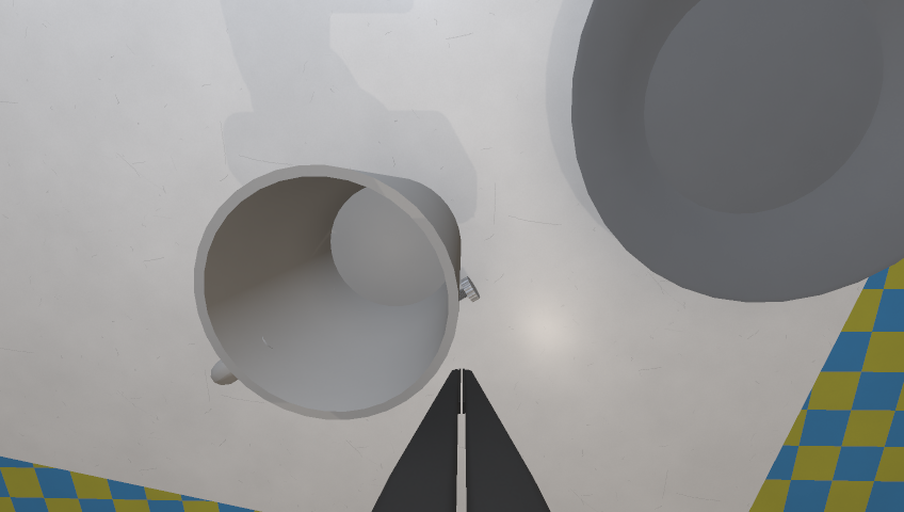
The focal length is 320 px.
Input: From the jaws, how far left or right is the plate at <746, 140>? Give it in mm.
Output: Right by 147 millimeters.
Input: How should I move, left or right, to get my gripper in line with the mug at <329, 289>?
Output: Left.
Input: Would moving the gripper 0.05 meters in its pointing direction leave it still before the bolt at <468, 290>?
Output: No.
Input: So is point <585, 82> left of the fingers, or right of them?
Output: Right.
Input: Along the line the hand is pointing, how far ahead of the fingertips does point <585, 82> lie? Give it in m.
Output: 0.024 meters.
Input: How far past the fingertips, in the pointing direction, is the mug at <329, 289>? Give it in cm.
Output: 2.4 centimeters.
